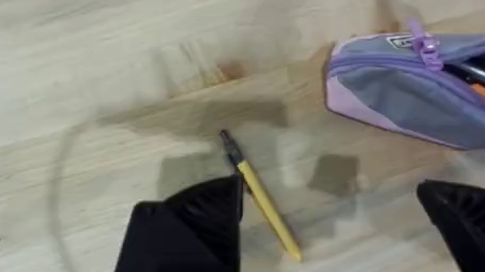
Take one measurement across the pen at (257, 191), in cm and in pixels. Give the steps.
Real size ~ 14.6 cm
Endpoints: (221, 130), (298, 260)
Apparent size = sqrt((298 - 221)**2 + (260 - 130)**2) = 151 px
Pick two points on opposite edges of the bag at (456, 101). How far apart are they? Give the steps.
Real size ~ 9.7 cm
Endpoints: (455, 146), (460, 34)
Apparent size = sqrt((460 - 455)**2 + (146 - 34)**2) = 112 px
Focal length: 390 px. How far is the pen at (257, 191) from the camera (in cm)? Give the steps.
Depth = focal length * real size / apparent size = 390 * 14.6 / 151 = 37.7 cm
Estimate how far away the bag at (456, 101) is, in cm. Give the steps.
Depth = focal length * real size / apparent size = 390 * 9.7 / 112 = 33.8 cm
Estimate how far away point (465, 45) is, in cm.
31.5
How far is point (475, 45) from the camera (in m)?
0.311
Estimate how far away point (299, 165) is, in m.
0.383
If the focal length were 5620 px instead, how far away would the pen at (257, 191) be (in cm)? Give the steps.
Depth = focal length * real size / apparent size = 5620 * 14.6 / 151 = 543.4 cm
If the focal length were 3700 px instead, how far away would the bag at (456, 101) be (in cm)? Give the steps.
Depth = focal length * real size / apparent size = 3700 * 9.7 / 112 = 320.4 cm
